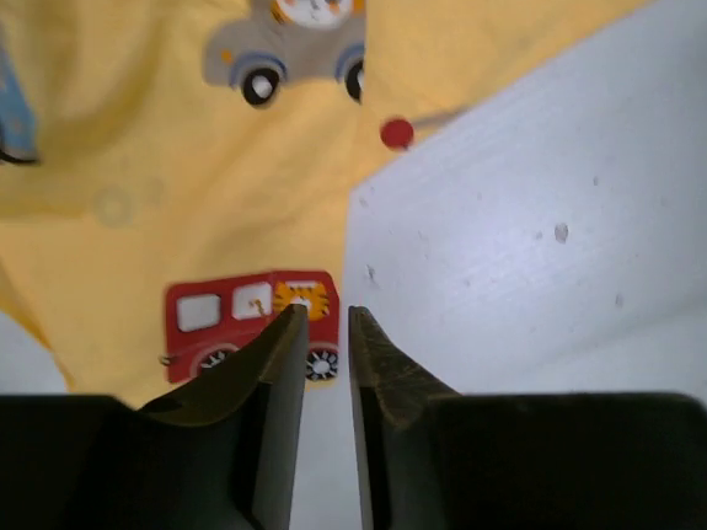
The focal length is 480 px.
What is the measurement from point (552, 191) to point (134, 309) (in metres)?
0.195

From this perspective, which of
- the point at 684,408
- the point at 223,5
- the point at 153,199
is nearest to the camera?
the point at 684,408

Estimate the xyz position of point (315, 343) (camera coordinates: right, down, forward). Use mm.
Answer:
(-18, 37, 228)

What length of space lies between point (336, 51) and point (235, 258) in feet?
0.318

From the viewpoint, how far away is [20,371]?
0.229m

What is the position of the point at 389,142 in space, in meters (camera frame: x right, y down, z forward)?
(0.015, -0.052, 0.205)

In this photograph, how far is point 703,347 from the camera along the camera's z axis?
0.785 feet

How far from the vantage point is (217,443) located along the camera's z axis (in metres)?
0.063

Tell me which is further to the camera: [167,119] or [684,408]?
[167,119]

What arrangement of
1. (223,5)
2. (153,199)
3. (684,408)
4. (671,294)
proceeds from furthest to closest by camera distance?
(671,294) → (153,199) → (223,5) → (684,408)

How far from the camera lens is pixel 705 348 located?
239mm

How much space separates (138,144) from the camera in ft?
0.656

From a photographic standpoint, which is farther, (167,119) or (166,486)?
(167,119)

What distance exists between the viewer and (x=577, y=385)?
0.244 meters

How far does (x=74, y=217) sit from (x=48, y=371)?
81 millimetres

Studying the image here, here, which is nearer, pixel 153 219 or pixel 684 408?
pixel 684 408

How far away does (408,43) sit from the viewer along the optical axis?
194 millimetres

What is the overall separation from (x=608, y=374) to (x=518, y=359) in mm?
47

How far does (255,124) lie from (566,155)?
0.135 meters

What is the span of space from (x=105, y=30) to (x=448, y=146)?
0.147 m

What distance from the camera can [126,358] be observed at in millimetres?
214

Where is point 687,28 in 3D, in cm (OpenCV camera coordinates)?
(13.7, -9.7, 19.7)

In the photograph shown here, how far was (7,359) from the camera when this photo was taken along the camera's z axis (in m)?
0.227
